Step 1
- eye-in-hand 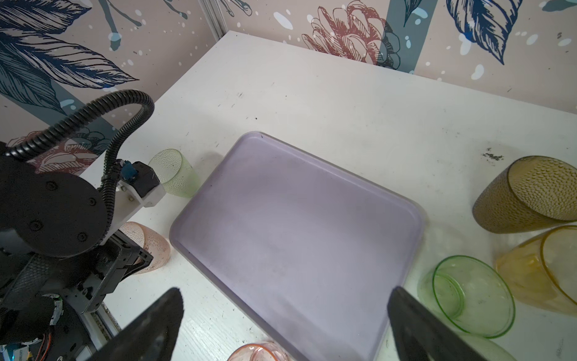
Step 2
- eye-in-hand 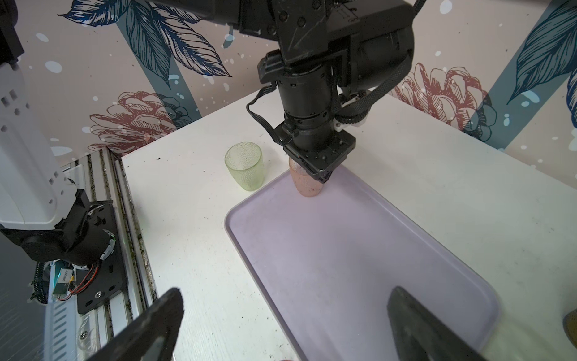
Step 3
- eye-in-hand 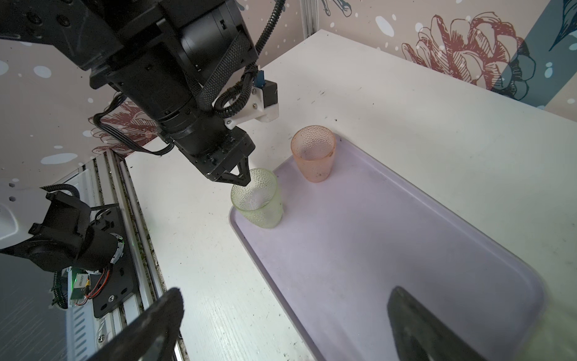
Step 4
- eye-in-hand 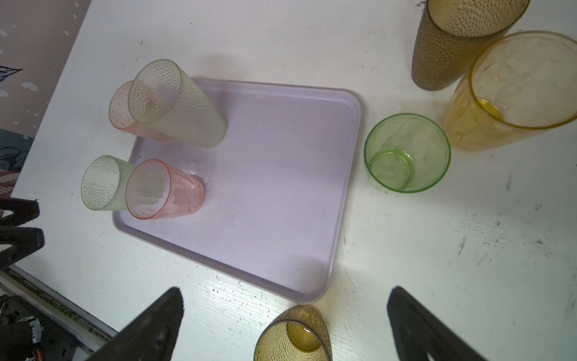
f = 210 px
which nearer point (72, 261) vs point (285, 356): Point (285, 356)
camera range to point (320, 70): 32 cm
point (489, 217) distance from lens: 23 cm
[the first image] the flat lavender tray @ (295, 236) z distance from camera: 36 cm
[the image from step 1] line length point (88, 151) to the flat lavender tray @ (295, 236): 63 cm
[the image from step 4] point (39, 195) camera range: 44 cm
